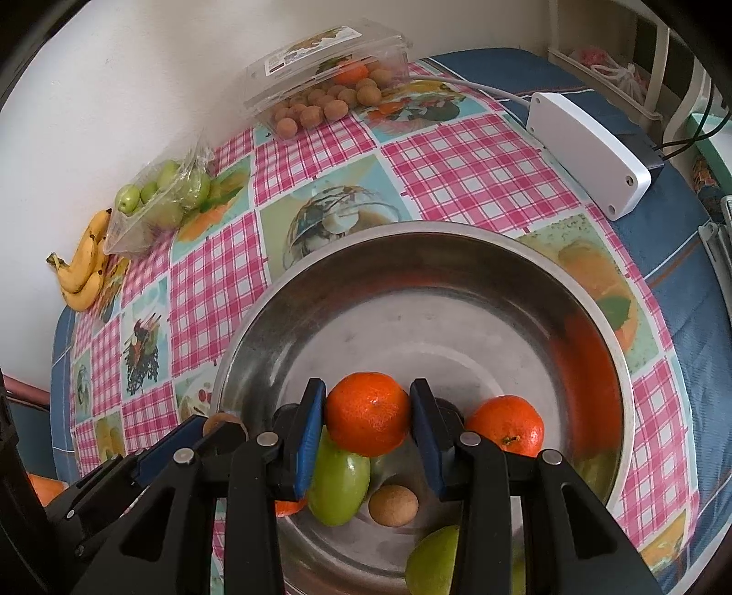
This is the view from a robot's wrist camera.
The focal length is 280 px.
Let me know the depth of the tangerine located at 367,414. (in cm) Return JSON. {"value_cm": 10.3}
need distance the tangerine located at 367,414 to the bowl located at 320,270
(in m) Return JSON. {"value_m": 0.088}
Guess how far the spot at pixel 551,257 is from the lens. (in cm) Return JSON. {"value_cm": 14.9}
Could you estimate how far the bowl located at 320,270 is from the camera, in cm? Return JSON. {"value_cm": 15.8}
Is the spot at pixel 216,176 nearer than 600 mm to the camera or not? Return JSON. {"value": true}
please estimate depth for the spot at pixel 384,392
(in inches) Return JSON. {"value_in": 4.2}
